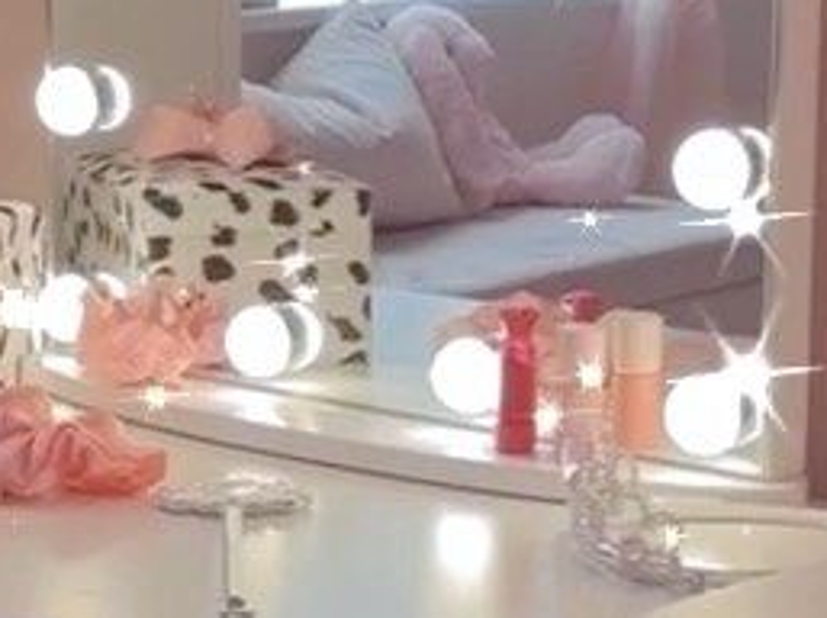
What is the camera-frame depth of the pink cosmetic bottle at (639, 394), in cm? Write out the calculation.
Opposite edges: (634, 311), (634, 458)
Actual size across the view ≈ 8.4 cm
Size in pixels = 458 - 311 = 147 px
Focal length ≈ 3100 px
Depth = focal length * actual size / size in pixels = 3100 * 8.4 / 147 = 177.1 cm
